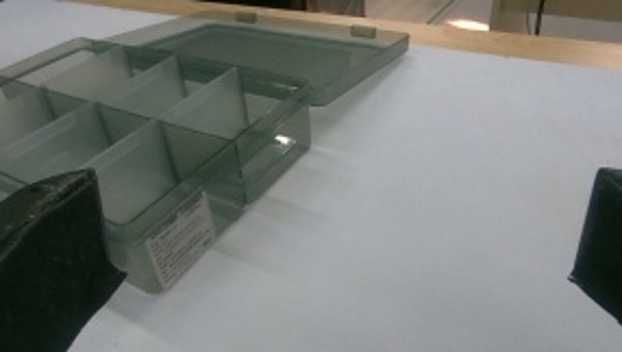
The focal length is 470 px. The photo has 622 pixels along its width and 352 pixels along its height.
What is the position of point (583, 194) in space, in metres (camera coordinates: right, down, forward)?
(0.130, 0.009, 0.225)

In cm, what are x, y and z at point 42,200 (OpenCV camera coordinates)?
(-4.2, 0.4, 7.4)

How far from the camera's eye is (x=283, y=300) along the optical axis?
0.621ft

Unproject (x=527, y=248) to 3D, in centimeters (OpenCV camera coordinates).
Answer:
(9.2, 3.1, 20.1)

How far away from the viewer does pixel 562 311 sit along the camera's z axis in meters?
0.174

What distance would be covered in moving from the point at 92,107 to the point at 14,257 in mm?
209

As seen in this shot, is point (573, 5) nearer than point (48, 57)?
No

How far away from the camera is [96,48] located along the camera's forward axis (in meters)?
0.336

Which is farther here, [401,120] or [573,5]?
[573,5]

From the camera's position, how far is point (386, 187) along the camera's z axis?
24.3 cm

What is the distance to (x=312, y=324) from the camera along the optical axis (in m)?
0.179

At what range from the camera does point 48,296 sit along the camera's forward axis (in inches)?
2.78

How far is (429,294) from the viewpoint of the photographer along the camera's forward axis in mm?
186

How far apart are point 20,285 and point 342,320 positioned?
5.21 inches

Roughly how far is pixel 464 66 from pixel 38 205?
32.5 cm

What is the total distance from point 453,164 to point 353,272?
9.3 cm

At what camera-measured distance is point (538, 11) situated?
4.561 feet

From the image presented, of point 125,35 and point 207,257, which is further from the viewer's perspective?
point 125,35

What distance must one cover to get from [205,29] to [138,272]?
0.320 metres

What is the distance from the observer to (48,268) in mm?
71

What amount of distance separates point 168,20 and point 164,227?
1.173 ft

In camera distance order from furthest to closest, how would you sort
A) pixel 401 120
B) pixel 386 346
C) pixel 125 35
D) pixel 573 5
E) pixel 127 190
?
pixel 573 5, pixel 125 35, pixel 401 120, pixel 127 190, pixel 386 346

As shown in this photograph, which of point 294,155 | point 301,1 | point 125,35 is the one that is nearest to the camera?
point 294,155
